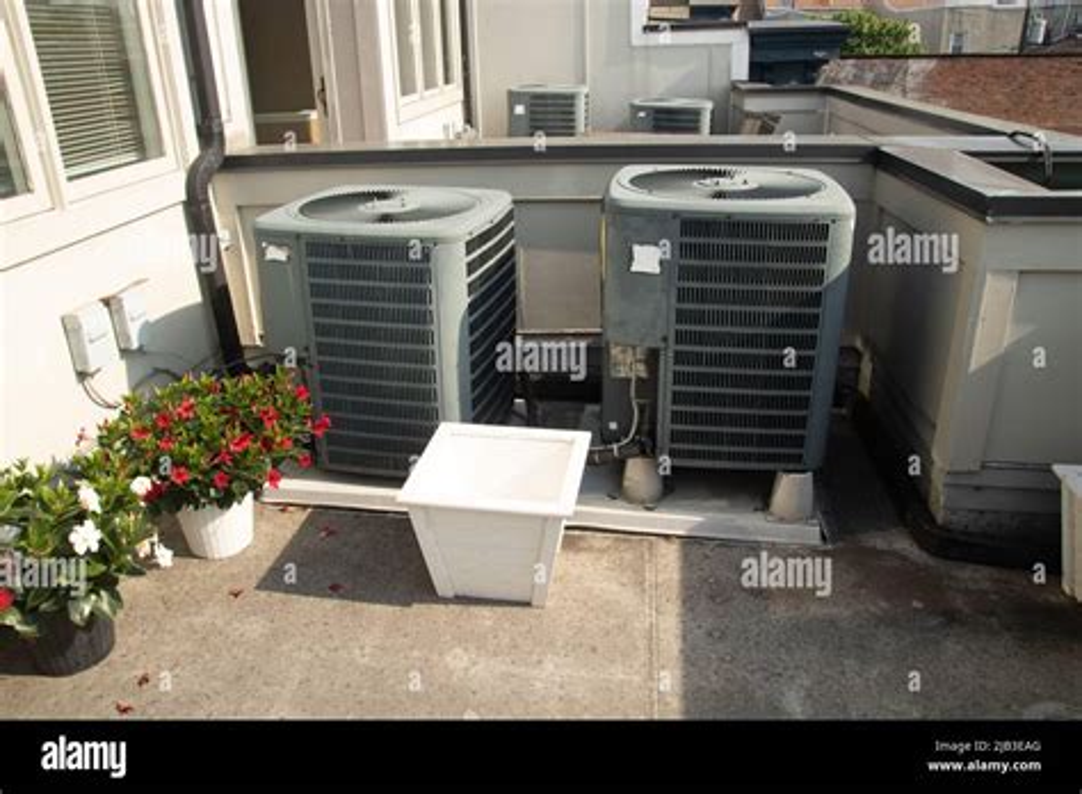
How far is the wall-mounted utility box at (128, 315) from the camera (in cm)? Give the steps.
Edges: (132, 281), (133, 352)
Real span ≈ 27.5 cm
Span in the image = sqrt((133 - 132)^2 + (352 - 281)^2) = 71 px
Focal length ≈ 830 px
Distance from the camera = focal length * real span / span in the image = 830 * 27.5 / 71 = 321.5 cm
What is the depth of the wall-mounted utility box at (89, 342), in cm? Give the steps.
Edges: (82, 306), (100, 372)
Real span ≈ 25.0 cm
Span in the image = sqrt((100 - 82)^2 + (372 - 306)^2) = 68 px
Distance from the camera = focal length * real span / span in the image = 830 * 25.0 / 68 = 305.1 cm
